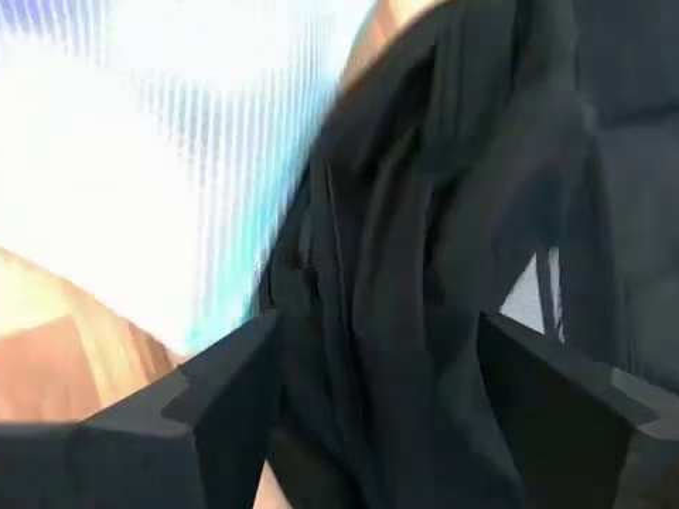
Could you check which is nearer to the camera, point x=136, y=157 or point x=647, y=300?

Looks like point x=136, y=157.

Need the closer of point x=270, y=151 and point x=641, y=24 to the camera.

Point x=270, y=151, I think.

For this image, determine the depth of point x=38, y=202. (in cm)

Close to 16.5 cm.

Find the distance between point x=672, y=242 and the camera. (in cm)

Maybe 21.6 cm.

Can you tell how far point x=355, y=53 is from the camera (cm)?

Depth: 21.8 cm.

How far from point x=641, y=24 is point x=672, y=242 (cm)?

Looks like 11.0 cm.

